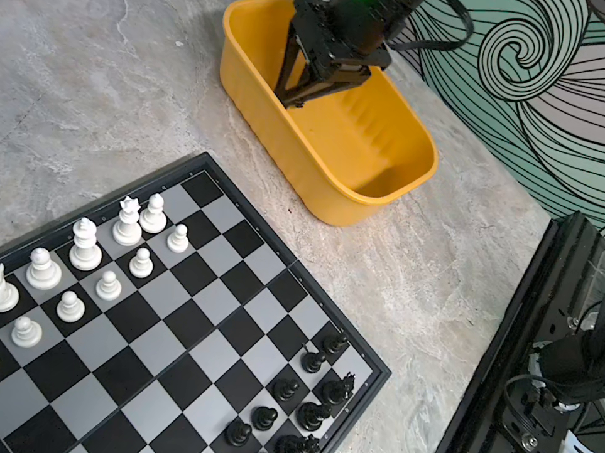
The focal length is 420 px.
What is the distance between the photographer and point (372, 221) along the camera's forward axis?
469 millimetres

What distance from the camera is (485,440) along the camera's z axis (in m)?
0.393

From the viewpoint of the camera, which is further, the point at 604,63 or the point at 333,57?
the point at 604,63

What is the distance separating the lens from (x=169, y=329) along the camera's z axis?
0.989 ft

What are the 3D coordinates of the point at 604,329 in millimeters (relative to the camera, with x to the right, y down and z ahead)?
(259, 84, 354)

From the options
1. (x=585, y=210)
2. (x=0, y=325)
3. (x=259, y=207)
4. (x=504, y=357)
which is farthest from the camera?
(x=585, y=210)

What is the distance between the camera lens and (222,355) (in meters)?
0.307

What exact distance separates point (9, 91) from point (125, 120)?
0.297 feet

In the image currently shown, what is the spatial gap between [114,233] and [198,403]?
5.18 inches

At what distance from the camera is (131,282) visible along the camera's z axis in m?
0.307

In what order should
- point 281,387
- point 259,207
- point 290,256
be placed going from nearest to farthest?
point 281,387, point 290,256, point 259,207

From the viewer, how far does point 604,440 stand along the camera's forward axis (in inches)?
17.62

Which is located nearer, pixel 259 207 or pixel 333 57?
pixel 333 57

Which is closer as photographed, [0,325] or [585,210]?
[0,325]

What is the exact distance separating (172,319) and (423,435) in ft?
0.789

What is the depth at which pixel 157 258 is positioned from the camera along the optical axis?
32.5cm

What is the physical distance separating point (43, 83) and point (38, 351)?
0.769 feet

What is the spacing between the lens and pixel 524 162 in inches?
27.21

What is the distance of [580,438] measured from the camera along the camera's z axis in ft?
1.433

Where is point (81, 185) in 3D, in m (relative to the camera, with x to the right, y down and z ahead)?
(-0.181, -0.030, 0.352)

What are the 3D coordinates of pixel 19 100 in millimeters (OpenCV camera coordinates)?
(-238, -97, 367)

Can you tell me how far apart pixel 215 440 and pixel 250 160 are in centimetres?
25.6

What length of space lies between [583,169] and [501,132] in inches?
5.15
